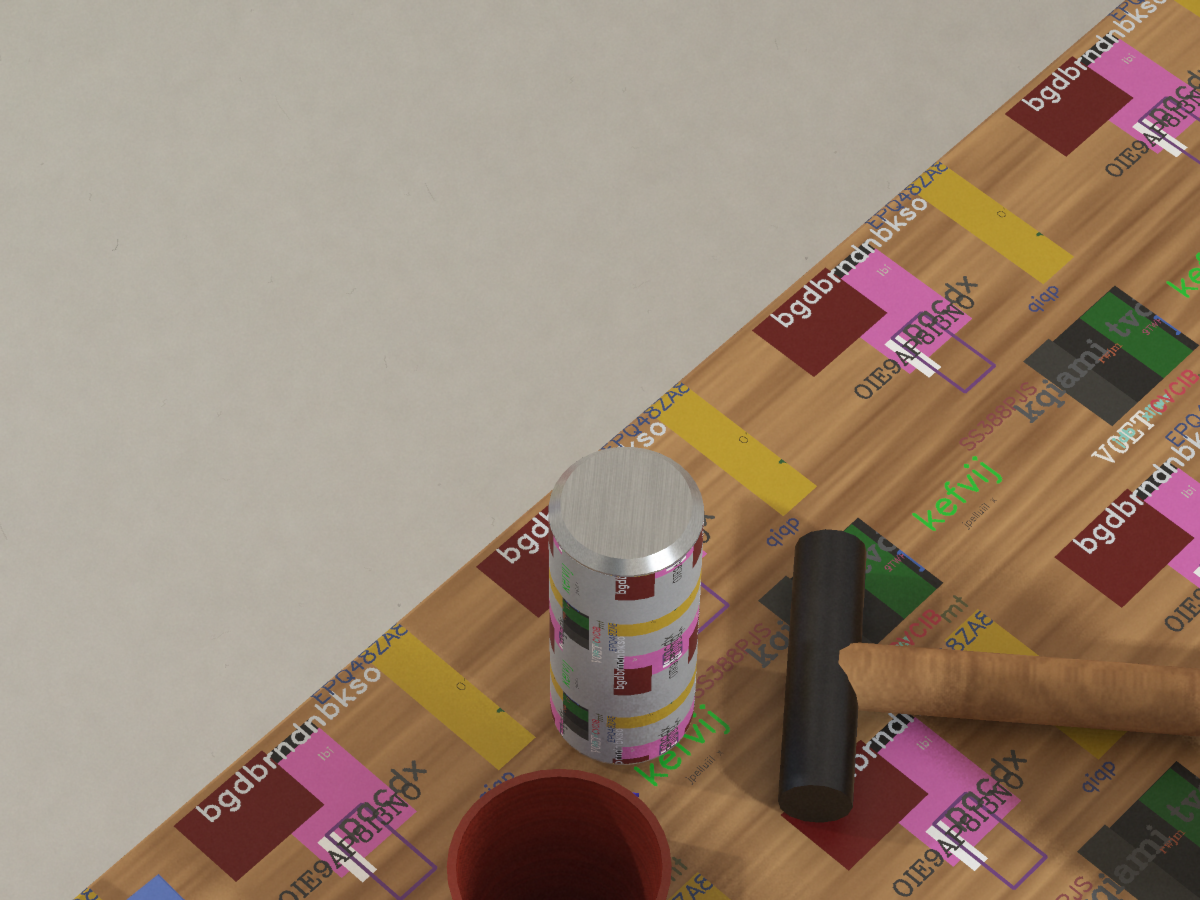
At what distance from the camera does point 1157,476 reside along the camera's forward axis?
56.87 inches

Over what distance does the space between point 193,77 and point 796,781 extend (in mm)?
1449

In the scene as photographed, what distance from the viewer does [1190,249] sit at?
1.508 metres

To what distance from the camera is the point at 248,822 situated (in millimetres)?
1355

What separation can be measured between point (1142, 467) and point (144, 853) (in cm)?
41.0

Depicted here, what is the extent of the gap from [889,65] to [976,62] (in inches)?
2.47

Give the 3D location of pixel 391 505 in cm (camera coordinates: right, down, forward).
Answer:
(-13.8, 3.7, 247.5)

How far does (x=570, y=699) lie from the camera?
4.404ft

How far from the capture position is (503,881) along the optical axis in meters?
1.277

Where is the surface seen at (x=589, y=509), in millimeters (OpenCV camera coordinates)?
(-4, 20, 1272)

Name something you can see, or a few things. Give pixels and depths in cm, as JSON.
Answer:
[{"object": "can", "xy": [624, 603], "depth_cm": 127.6}]

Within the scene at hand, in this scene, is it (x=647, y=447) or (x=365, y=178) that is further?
(x=365, y=178)

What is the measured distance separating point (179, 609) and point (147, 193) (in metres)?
0.348

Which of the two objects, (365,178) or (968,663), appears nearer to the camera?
(968,663)

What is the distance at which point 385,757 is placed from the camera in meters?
1.371

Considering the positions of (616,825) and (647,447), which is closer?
(616,825)

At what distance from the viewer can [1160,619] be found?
55.39 inches

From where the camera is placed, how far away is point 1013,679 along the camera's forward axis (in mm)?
1362
